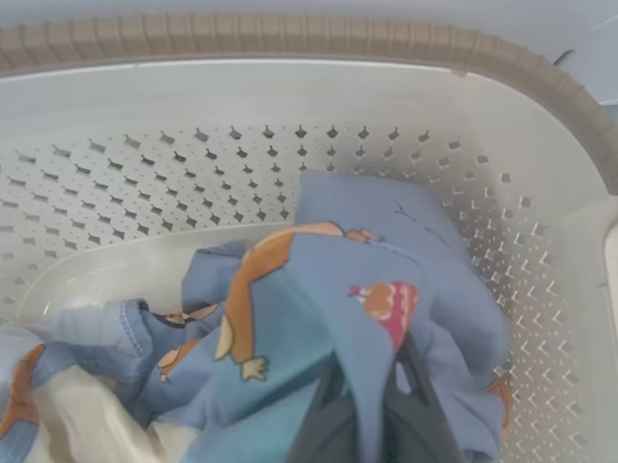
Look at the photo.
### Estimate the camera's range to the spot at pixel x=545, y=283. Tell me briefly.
It's about 7.3 in away.

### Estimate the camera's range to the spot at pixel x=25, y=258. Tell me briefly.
It's about 10.3 in away.

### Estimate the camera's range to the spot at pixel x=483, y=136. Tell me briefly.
It's about 7.2 in away.

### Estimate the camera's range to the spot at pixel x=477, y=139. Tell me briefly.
It's about 7.3 in away.

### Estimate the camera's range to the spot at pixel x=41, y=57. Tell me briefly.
It's about 6.3 in away.

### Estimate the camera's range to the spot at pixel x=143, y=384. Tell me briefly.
It's about 9.7 in away.

